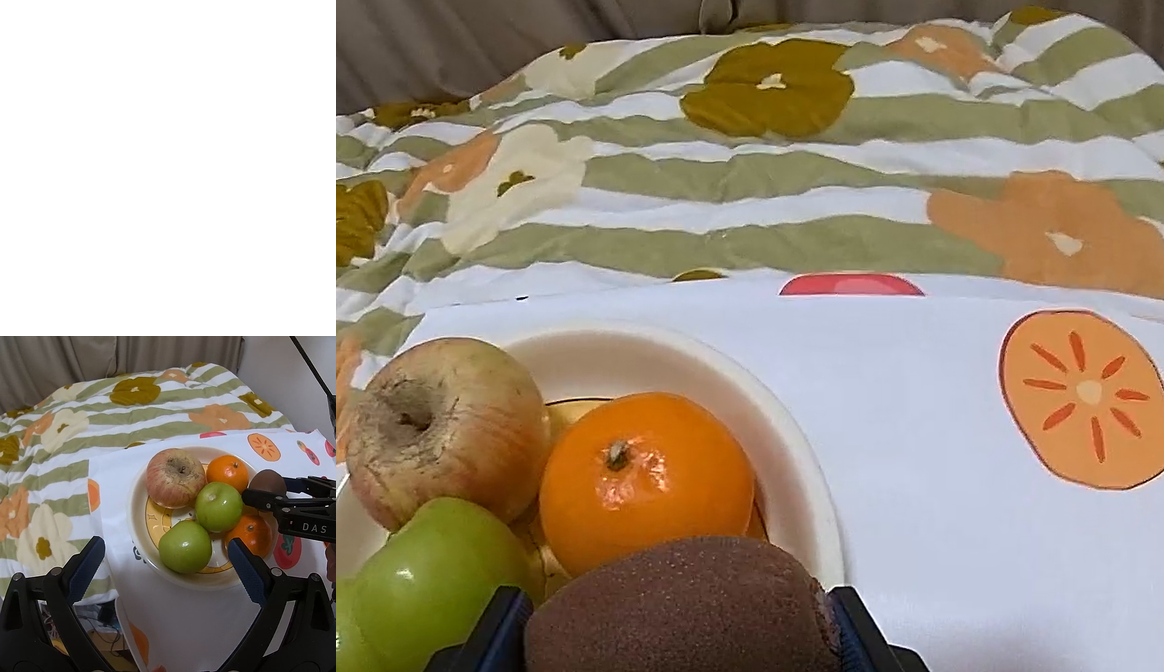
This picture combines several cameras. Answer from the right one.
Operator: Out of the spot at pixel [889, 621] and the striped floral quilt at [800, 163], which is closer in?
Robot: spot at pixel [889, 621]
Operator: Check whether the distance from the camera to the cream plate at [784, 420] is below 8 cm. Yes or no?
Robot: no
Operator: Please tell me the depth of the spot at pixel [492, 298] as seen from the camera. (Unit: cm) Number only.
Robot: 58.7
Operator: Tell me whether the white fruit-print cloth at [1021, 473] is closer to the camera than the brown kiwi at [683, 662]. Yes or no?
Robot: no
